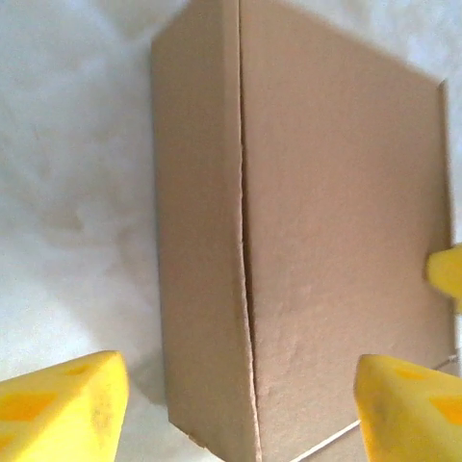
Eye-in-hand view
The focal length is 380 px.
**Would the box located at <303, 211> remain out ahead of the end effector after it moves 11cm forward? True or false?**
false

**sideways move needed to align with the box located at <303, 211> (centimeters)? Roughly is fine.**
right 2cm

